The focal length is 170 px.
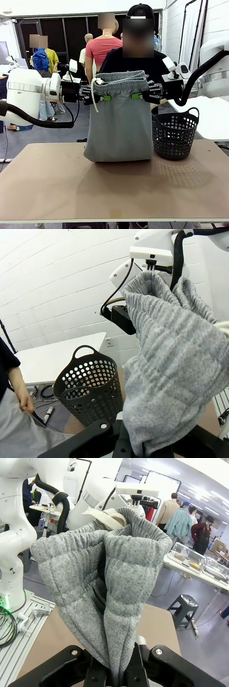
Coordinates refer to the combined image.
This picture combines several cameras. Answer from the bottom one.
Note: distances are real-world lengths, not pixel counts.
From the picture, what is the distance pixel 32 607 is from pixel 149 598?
2128 millimetres

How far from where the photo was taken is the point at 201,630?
2.33 meters

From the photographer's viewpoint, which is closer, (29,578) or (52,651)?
(52,651)

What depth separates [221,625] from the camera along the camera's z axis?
2.63 metres

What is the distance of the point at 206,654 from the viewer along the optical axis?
6.214 ft

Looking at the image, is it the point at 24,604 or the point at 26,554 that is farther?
the point at 26,554

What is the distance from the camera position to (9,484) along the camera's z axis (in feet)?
1.87

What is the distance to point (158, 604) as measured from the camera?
264.1 centimetres

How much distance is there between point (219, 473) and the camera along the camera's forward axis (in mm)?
2792

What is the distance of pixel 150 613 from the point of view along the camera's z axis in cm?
87.1

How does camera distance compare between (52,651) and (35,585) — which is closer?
(52,651)

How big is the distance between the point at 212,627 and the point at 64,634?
8.964 feet

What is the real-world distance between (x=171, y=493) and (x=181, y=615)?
3149 millimetres

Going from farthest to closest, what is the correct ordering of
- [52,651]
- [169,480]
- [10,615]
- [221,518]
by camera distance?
1. [221,518]
2. [169,480]
3. [10,615]
4. [52,651]

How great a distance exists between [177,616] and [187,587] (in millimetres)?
1673

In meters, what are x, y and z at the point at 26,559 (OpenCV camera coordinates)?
(-1.184, -0.181, 2.113)

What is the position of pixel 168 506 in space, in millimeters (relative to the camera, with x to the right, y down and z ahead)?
(1303, -1605, 3832)

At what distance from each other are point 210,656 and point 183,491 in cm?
527.7

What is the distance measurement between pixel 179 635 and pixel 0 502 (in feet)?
7.68

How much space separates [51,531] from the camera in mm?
2693

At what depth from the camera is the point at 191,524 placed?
142.06 inches

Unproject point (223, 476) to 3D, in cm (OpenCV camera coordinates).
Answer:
(236.1, -212.0, 278.0)

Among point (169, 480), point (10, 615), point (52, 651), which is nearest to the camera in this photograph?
point (52, 651)
